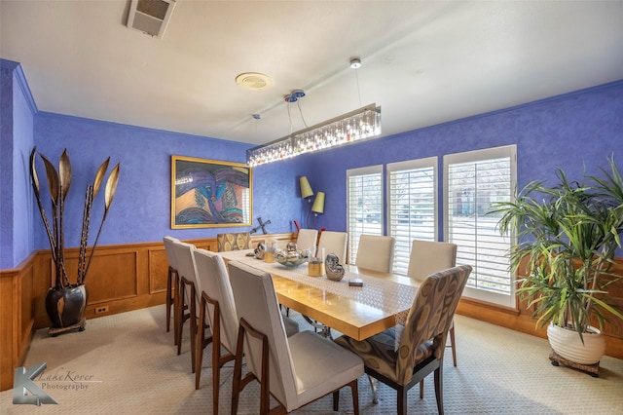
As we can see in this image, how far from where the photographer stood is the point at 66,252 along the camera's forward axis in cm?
325

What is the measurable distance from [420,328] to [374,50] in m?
1.74

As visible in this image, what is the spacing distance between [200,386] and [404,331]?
160 cm

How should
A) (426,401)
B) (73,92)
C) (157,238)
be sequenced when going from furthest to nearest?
(157,238), (73,92), (426,401)

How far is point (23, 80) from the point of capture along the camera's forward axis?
2.35 m

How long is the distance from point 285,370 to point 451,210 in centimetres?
292

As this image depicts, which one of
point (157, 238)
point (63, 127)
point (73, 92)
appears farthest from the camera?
point (157, 238)

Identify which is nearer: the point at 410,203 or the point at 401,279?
the point at 401,279

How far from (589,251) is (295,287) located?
233 centimetres

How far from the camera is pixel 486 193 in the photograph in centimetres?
320

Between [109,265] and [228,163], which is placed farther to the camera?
[228,163]

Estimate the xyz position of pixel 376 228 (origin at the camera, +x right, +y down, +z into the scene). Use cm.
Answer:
(98, 32, 439)

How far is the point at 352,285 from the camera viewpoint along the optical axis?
6.73ft

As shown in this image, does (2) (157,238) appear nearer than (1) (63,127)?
No

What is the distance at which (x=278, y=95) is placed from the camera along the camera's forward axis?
2.72 m

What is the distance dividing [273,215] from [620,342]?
171 inches

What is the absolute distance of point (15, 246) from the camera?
7.46 feet

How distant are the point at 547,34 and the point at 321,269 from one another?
7.09 feet

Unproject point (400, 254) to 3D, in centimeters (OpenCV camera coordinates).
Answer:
(123, 65, 401)

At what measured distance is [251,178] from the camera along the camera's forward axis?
4711 millimetres

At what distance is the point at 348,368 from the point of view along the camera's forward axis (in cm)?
156

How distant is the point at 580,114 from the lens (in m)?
2.66

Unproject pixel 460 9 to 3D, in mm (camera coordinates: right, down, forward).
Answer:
(805, -1067, 1557)
